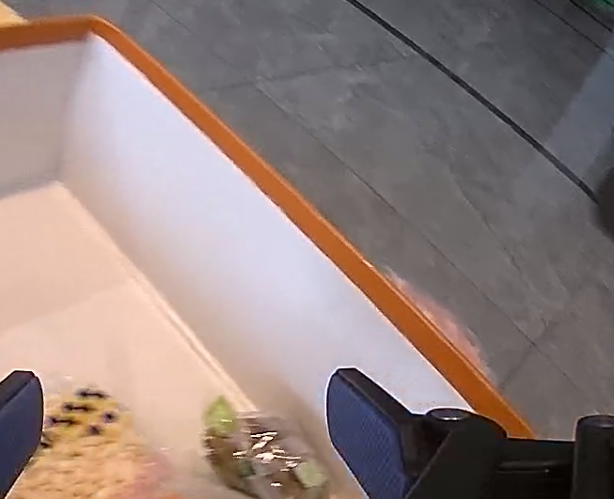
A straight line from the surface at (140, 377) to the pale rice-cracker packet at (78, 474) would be 8 cm long.
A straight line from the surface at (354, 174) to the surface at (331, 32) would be 66 cm long.
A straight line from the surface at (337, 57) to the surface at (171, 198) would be 149 cm long.
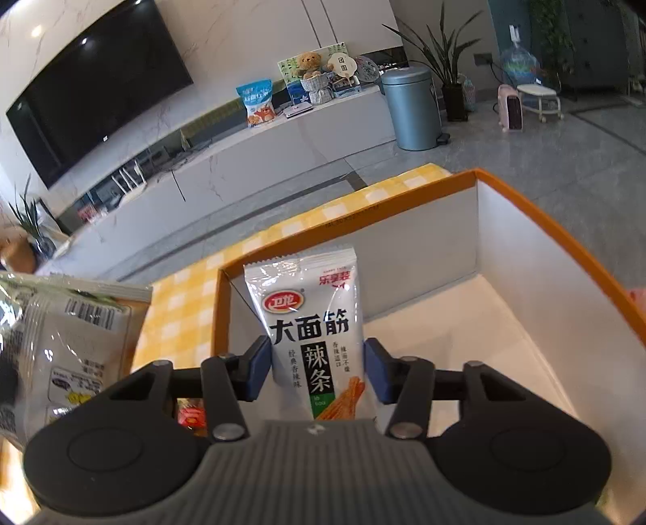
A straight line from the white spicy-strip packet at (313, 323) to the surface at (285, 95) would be 170 cm long.
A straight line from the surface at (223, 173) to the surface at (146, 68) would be 76 cm long.
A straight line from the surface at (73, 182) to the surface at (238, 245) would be 191 cm long.
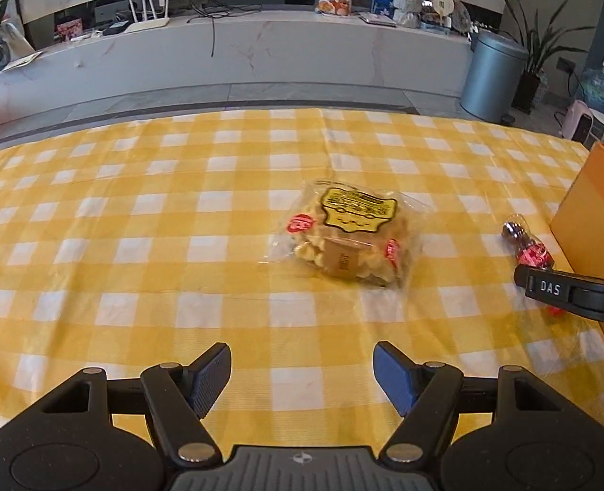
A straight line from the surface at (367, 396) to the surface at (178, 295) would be 15 cm long.
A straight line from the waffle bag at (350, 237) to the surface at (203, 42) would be 144 cm long.
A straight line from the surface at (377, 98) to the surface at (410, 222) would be 131 cm long.
